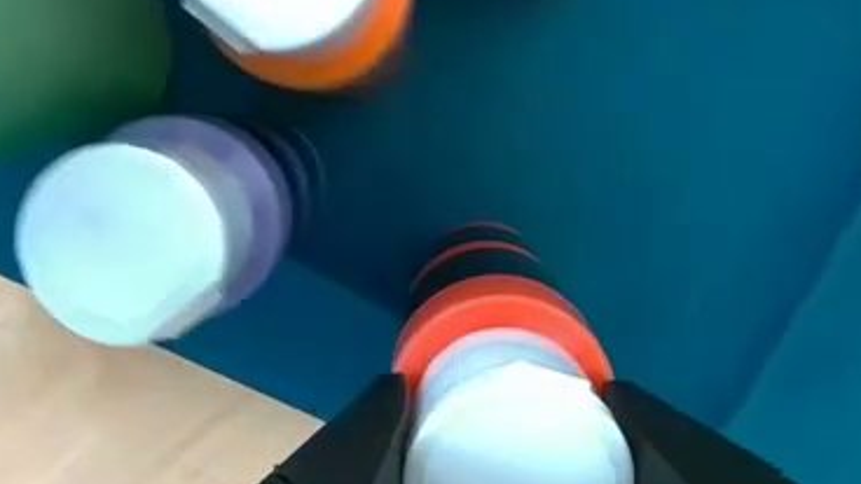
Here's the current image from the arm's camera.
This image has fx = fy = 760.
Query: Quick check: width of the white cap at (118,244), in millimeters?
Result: Something like 27 mm.
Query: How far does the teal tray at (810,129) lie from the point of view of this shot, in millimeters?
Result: I'd estimate 200 mm.
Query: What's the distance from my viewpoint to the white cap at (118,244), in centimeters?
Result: Maybe 9.7 cm.
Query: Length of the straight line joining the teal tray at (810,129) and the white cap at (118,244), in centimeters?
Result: About 17.8 cm apart.
